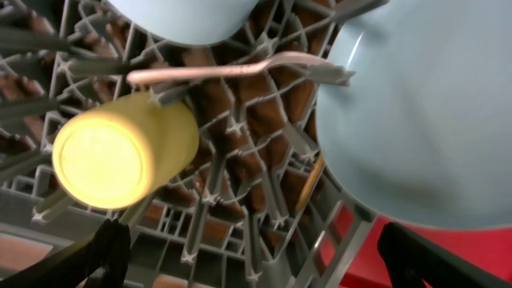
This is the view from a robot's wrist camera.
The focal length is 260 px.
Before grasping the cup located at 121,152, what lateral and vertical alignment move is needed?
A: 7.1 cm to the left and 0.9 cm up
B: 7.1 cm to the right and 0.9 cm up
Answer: A
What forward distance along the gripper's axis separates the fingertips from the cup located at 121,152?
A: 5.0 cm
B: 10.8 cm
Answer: A
